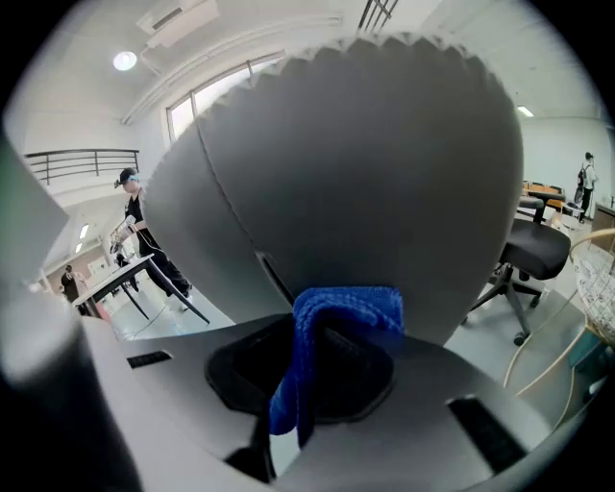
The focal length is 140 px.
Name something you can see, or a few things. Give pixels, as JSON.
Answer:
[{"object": "folded cloth", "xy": [329, 301]}]

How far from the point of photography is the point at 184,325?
1.10 metres

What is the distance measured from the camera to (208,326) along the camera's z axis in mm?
1064
